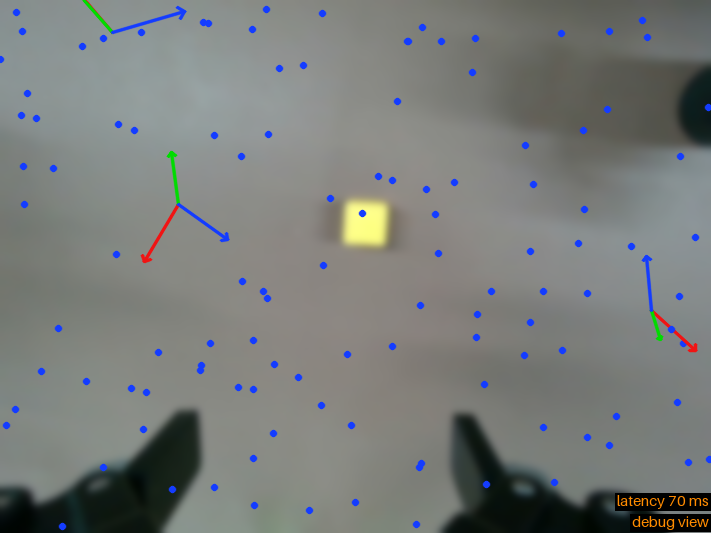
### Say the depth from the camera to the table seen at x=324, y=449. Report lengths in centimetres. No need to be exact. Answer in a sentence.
In camera coordinates, the table seen at x=324, y=449 has a depth of 62 centimeters.

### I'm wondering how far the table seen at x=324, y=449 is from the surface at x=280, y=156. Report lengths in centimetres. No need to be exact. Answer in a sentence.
The vector from the surface at x=280, y=156 to the table seen at x=324, y=449 has a length of 41 centimeters.

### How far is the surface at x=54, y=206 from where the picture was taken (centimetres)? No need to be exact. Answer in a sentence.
The surface at x=54, y=206 sits 56 centimeters from the camera.

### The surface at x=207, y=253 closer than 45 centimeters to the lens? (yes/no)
No.

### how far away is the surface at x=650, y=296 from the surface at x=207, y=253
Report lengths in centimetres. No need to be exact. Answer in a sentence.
Measured in 3D, the distance from the surface at x=207, y=253 to the surface at x=650, y=296 is 58 centimeters.

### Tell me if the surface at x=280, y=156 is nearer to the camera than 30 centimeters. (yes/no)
No.

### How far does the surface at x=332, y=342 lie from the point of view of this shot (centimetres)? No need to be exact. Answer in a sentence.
Looking through the camera, the surface at x=332, y=342 is about 59 centimeters away.

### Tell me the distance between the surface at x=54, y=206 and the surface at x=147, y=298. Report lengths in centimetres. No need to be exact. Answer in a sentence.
The vector from the surface at x=54, y=206 to the surface at x=147, y=298 has a length of 17 centimeters.

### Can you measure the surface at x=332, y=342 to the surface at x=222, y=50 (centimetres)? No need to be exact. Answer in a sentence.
The surface at x=332, y=342 and the surface at x=222, y=50 sit about 39 centimeters from each other.

